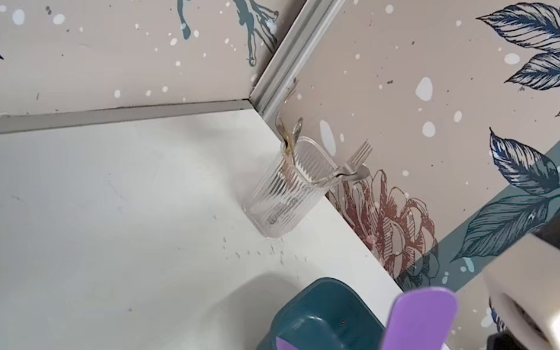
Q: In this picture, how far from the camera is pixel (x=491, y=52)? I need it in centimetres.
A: 58.6 centimetres.
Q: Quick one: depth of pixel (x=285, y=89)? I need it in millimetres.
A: 806 millimetres.
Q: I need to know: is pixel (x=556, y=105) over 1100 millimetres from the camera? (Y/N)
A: N.
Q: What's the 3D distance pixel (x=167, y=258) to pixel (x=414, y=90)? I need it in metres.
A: 0.462 metres.
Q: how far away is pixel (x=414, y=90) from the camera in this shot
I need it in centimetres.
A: 66.5 centimetres.
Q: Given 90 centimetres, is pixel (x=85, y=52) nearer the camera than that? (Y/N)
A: Y.
